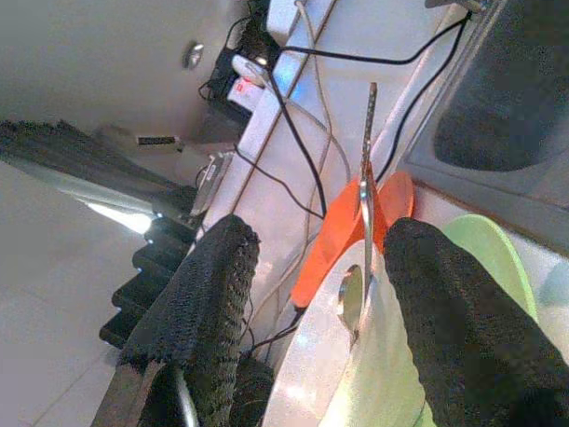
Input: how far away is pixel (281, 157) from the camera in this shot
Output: 62.3 centimeters
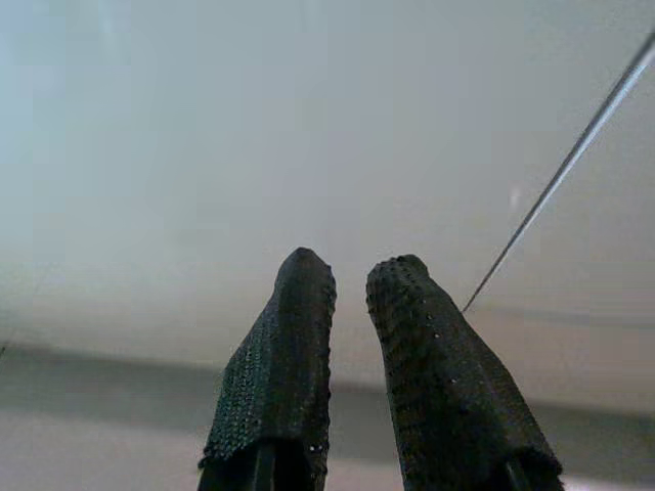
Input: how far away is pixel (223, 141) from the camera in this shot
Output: 27.0 centimeters
